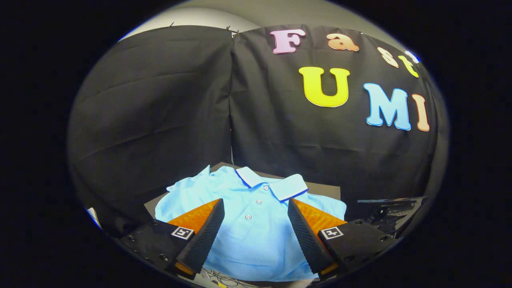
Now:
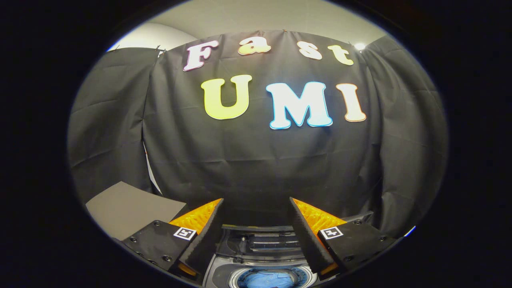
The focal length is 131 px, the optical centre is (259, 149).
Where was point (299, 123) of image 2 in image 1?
[389, 123]
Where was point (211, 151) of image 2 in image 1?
[309, 135]
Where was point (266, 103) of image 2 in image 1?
[362, 100]
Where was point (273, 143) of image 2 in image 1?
[365, 137]
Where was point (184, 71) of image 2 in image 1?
[274, 54]
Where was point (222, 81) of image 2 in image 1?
[321, 70]
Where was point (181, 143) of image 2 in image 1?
[277, 124]
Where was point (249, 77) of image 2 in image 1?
[347, 72]
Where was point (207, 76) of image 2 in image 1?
[304, 63]
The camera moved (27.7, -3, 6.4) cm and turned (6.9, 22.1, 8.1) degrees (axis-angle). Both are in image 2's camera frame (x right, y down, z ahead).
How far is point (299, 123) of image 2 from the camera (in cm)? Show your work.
In image 1: (389, 123)
Lens distortion: too large to triangulate
Depth by eye ≈ 66.6 cm
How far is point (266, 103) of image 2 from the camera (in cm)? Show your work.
In image 1: (362, 100)
Lens distortion: too large to triangulate
Depth by eye ≈ 68.5 cm
